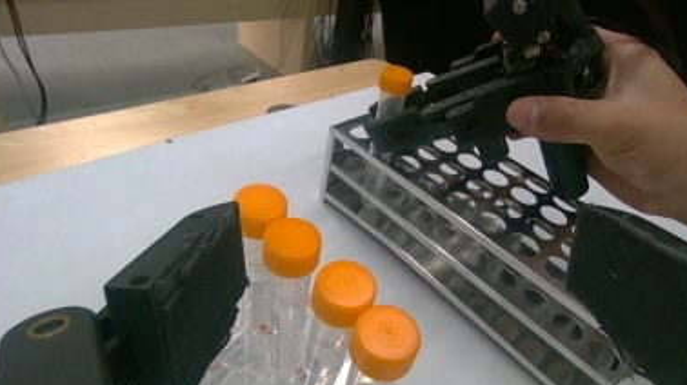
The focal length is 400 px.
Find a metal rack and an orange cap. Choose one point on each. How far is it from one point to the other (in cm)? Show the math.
Metal rack: pixel (467, 215), depth: about 24.6 cm
Orange cap: pixel (386, 342), depth: about 11.7 cm
Difference in the image plane: about 6.9 cm
Depth difference = 24.6 - 11.7 = 12.9 cm
Straight-line distance = sqrt(difference in the image plane^2 + depth difference^2) = sqrt(6.9^2 + 12.9^2) = 14.6 cm
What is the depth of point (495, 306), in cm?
26.1
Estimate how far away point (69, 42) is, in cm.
189.5
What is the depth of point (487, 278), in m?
0.25
